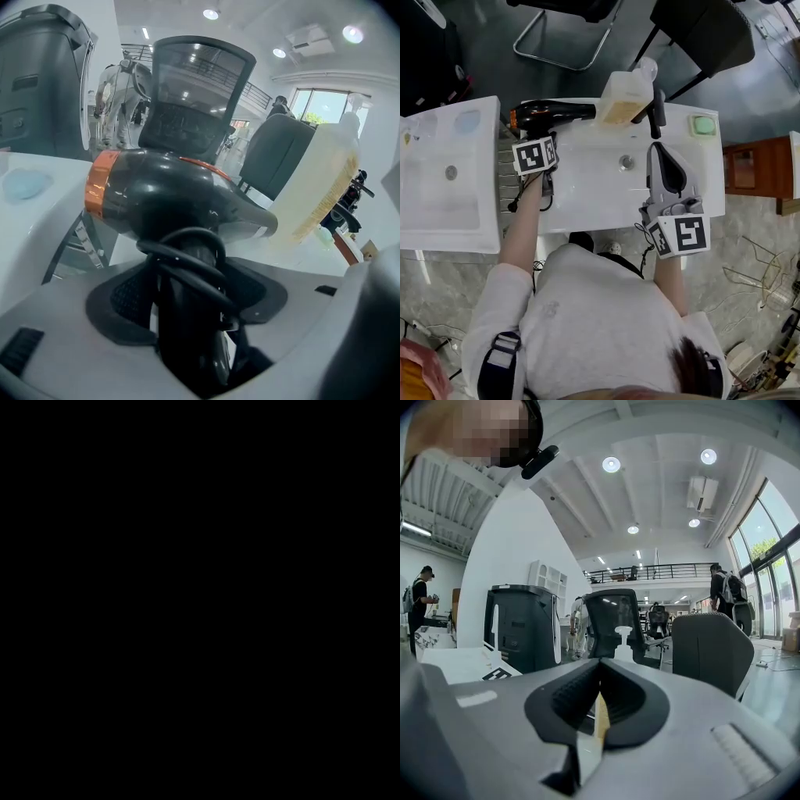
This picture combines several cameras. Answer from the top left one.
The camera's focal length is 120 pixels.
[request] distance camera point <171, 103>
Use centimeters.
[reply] 50.9 centimeters
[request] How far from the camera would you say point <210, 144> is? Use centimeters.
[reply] 60.4 centimeters
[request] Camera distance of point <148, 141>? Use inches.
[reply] 23.2 inches
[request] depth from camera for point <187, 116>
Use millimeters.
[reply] 537 millimeters
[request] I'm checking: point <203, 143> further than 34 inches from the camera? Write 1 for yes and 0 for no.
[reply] 0
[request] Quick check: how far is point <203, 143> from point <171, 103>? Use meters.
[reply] 0.280 meters
